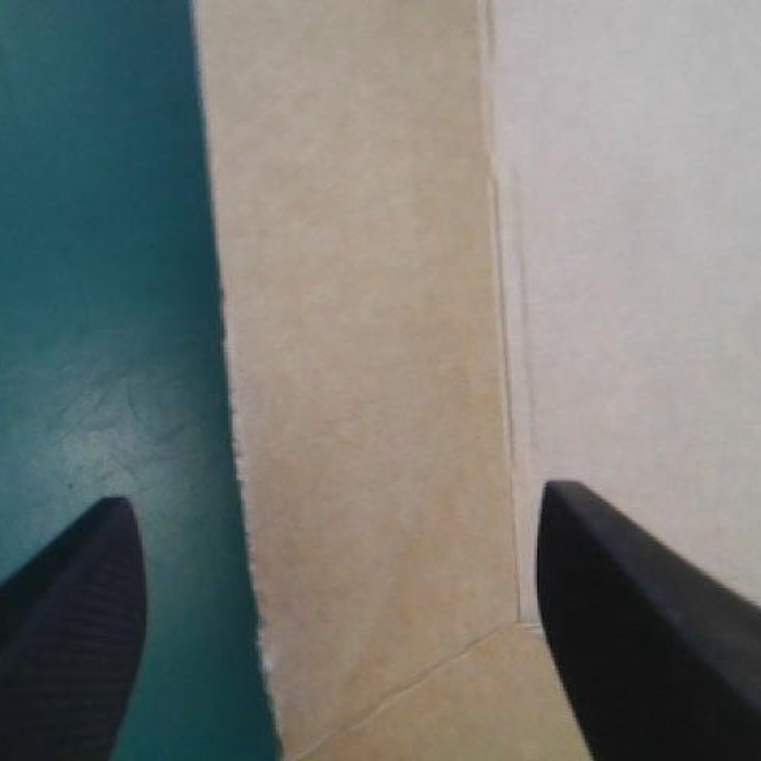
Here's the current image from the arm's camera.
### Which way should I jog the tool to line it up with the teal-green cover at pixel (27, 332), left or right?
left

### tcp to the teal-green cover along the approach axis, how far
14.9 centimeters

